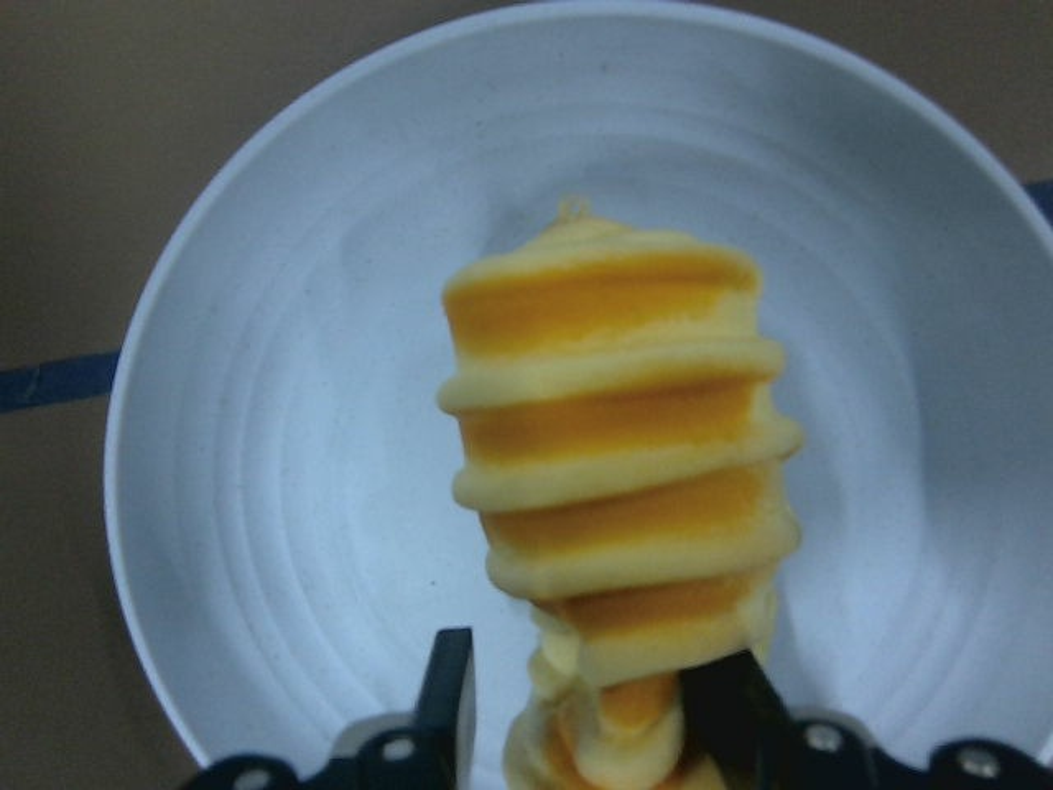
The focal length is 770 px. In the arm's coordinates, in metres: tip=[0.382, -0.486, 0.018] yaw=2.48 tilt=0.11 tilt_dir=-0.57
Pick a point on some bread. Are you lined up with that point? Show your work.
Bread: at (617, 428)
Spot straight below the gripper: (586, 670)
Offset right in the image ~ 0.007 m
Offset up in the image ~ 0.056 m
Image right, in the arm's axes = (cos(yaw), sin(yaw)) = (cos(2.48), sin(2.48)) = (-0.789, 0.614)
Image up, in the arm's axes = (-sin(yaw), cos(yaw)) = (-0.614, -0.789)
Move = offset right * image right + offset up * image up = 0.007 * (-0.789, 0.614) + 0.056 * (-0.614, -0.789) = (-0.040, -0.040) m
Target = tip + move = (0.382, -0.486) + (-0.040, -0.040) = (0.342, -0.526) m
Length of the move = sqrt((-0.040)**2 + (-0.040)**2) = 0.057 m
Lined up (within 0.02 m)? 0.057 >= 0.02, so no
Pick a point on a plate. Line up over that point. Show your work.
Plate: at (280, 428)
Spot straight below the gripper: (586, 670)
Offset right in the image ~ -0.070 m
Offset up in the image ~ 0.049 m
Image right, in the arm's axes = (cos(yaw), sin(yaw)) = (cos(2.48), sin(2.48)) = (-0.789, 0.614)
Image up, in the arm's axes = (-sin(yaw), cos(yaw)) = (-0.614, -0.789)
Move = offset right * image right + offset up * image up = -0.070 * (-0.789, 0.614) + 0.049 * (-0.614, -0.789) = (0.025, -0.082) m
Target = tip + move = (0.382, -0.486) + (0.025, -0.082) = (0.407, -0.568) m
Length of the move = sqrt(0.025**2 + (-0.082)**2) = 0.086 m
Lined up already (within 0.02 m)? 0.086 >= 0.02, so no
